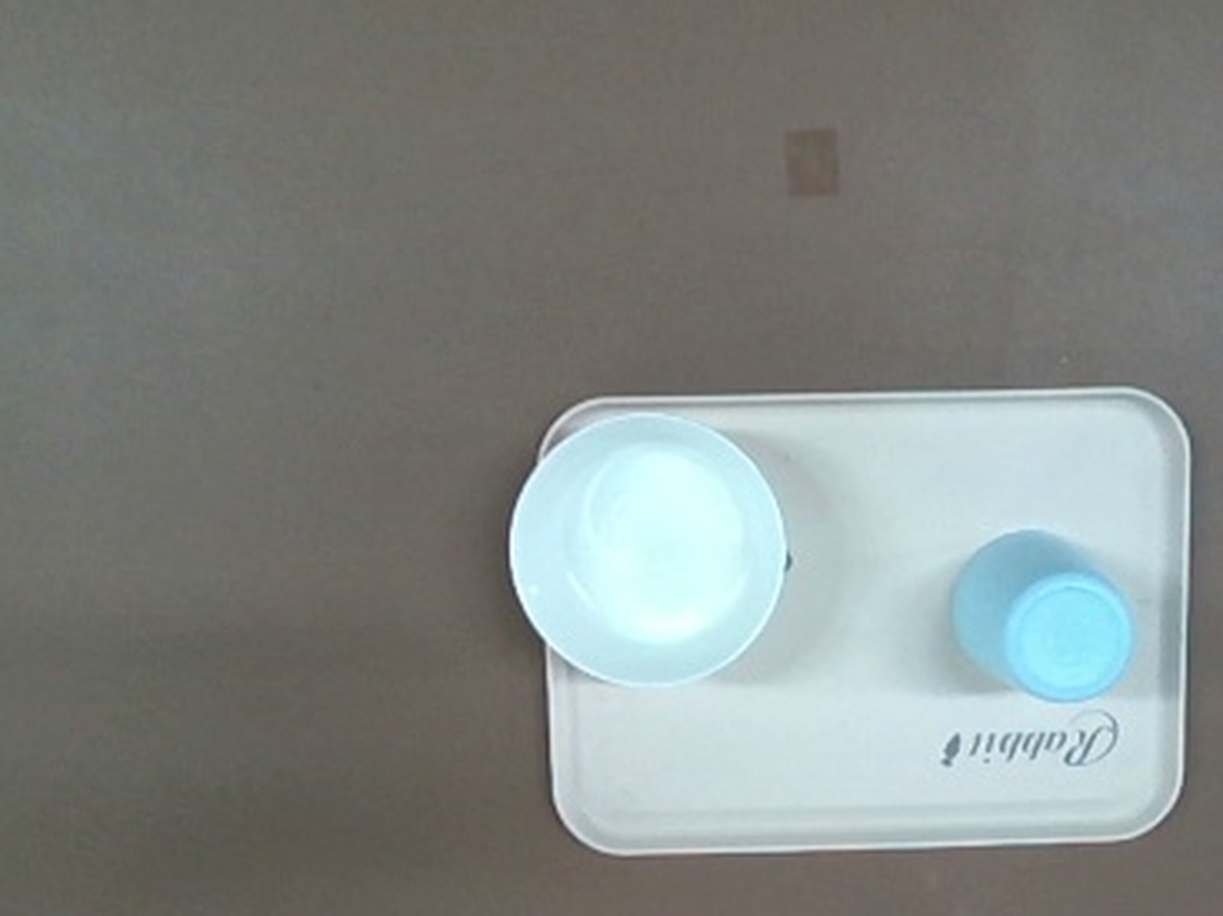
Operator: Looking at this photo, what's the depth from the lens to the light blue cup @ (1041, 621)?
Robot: The depth is 21.2 inches.
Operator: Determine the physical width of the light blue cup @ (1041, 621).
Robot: The light blue cup @ (1041, 621): about 2.5 inches.
